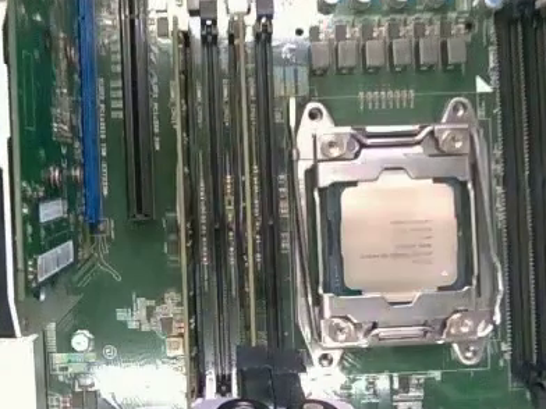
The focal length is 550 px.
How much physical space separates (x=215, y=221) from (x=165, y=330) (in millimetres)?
46

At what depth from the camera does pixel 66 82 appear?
174mm

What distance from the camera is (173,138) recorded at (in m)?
0.207

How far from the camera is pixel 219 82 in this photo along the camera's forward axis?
0.675ft

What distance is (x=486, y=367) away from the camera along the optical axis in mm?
223

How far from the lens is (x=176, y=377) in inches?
8.43

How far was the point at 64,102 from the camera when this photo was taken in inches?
6.77

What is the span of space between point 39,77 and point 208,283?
9.8 centimetres

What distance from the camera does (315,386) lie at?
0.717ft

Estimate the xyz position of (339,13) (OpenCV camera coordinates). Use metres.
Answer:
(0.025, -0.074, 0.209)

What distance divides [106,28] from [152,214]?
7.3 cm

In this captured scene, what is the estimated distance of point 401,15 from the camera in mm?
211

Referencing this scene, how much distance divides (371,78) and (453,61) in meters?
0.030

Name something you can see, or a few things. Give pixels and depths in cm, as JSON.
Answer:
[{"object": "CPU socket", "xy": [397, 237], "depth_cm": 21.0}]

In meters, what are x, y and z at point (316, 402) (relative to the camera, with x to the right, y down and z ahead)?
(0.010, 0.044, 0.128)

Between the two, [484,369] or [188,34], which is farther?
[484,369]
